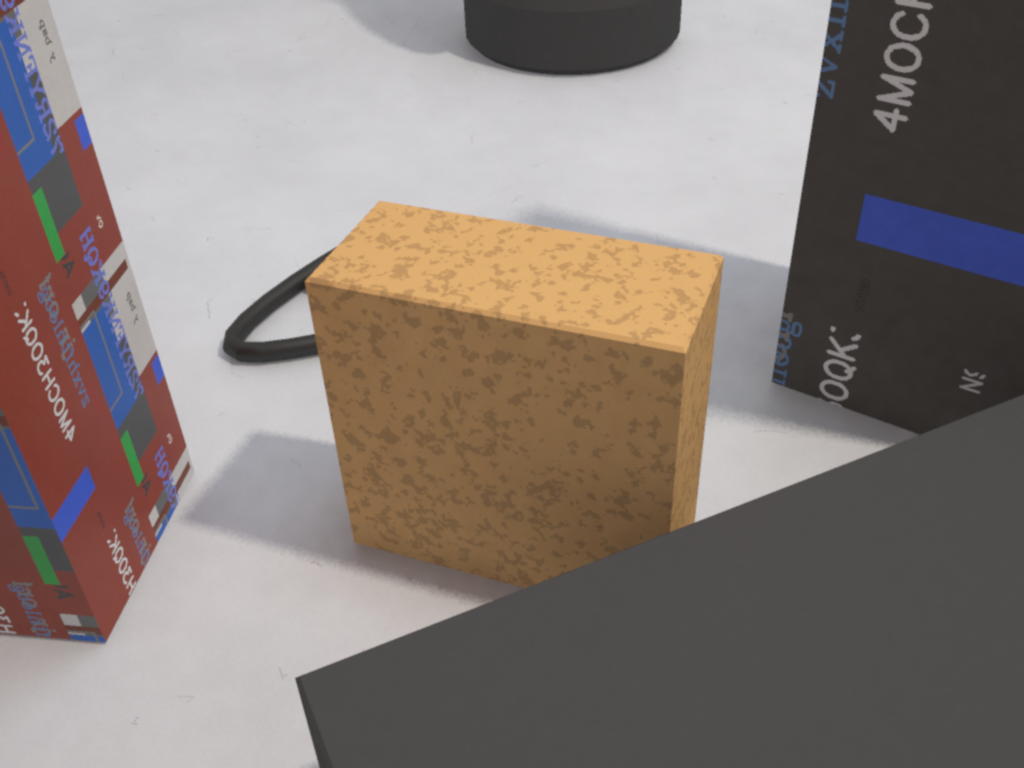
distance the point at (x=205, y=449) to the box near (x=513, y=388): 0.12 m
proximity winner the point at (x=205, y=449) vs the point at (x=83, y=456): the point at (x=83, y=456)
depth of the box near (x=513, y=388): 0.21 m
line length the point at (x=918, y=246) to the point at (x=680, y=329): 0.10 m
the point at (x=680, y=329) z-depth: 0.20 m
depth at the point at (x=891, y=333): 0.28 m
